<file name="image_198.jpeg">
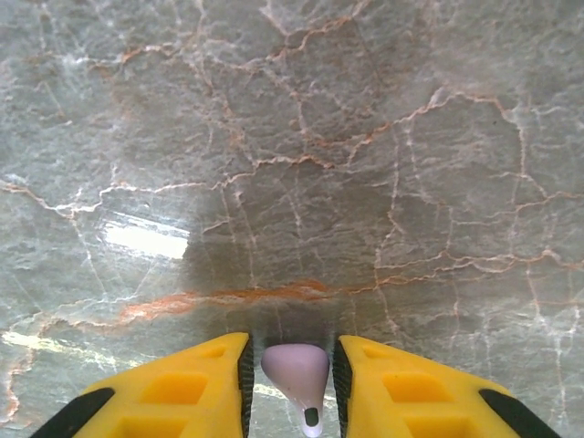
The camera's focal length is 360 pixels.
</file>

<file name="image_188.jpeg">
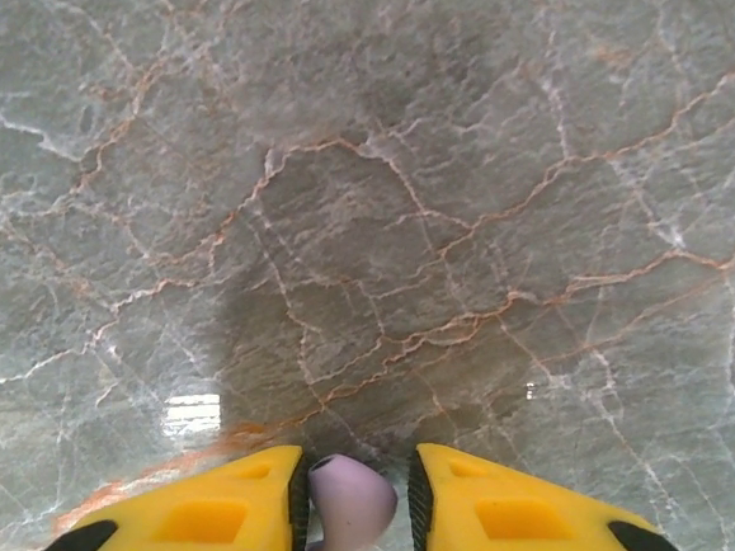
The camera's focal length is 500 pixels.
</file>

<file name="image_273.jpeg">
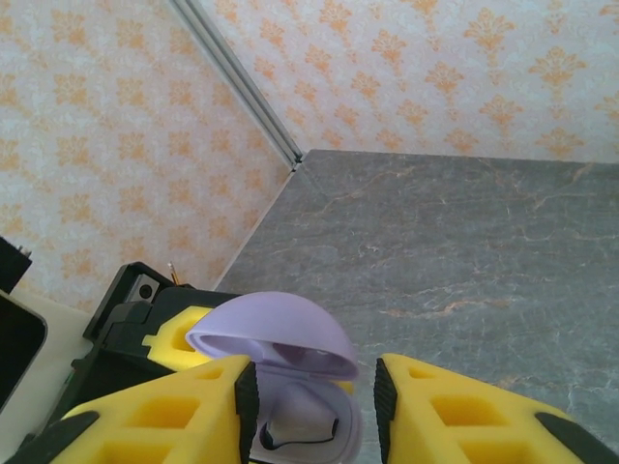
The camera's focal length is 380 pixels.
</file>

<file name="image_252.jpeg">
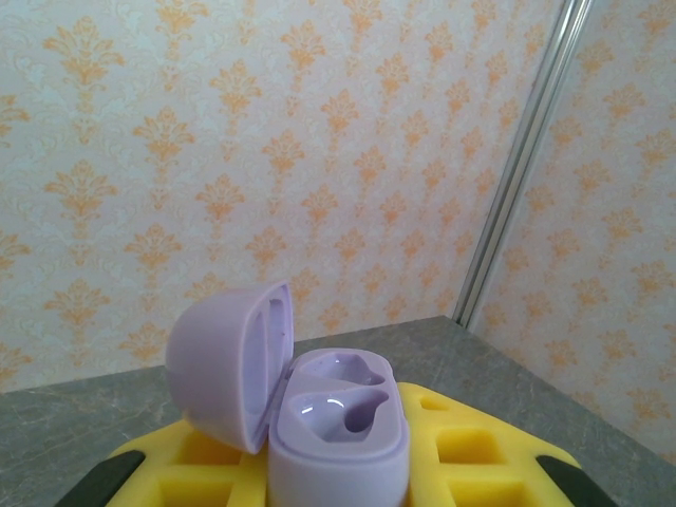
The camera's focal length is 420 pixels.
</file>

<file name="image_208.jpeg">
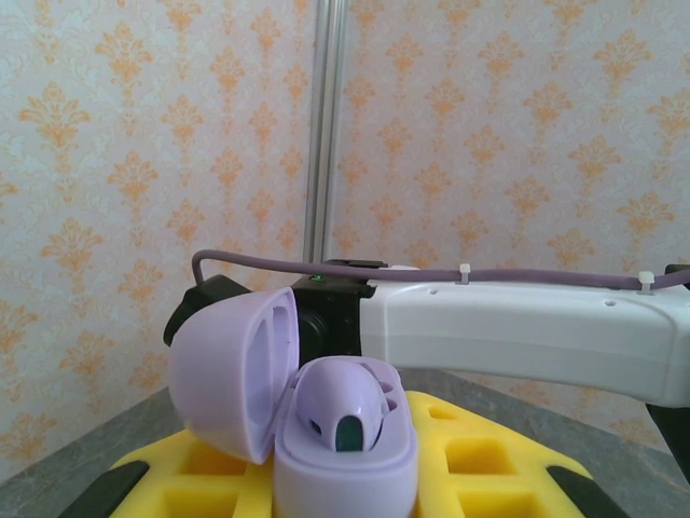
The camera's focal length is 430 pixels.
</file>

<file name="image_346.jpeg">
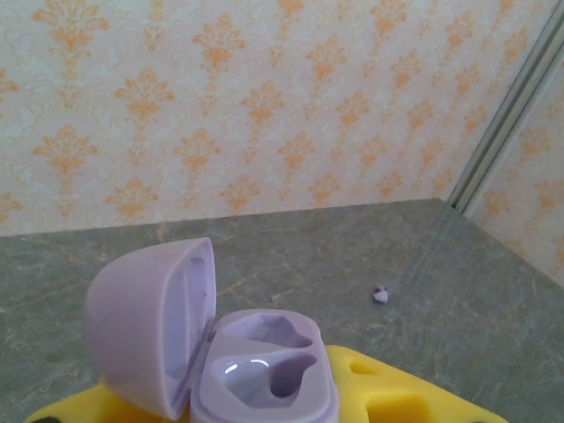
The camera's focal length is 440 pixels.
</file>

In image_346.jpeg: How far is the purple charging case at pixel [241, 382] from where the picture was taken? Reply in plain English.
That's 69 mm.
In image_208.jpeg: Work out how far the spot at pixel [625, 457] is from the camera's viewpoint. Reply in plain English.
The spot at pixel [625, 457] sits about 516 mm away.
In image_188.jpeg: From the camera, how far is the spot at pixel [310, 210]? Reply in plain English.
Roughly 78 mm from the viewpoint.
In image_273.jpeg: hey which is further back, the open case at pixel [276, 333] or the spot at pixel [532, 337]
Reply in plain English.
The spot at pixel [532, 337] is farther.
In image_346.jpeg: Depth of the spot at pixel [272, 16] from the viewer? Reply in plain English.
Somewhere near 459 mm.
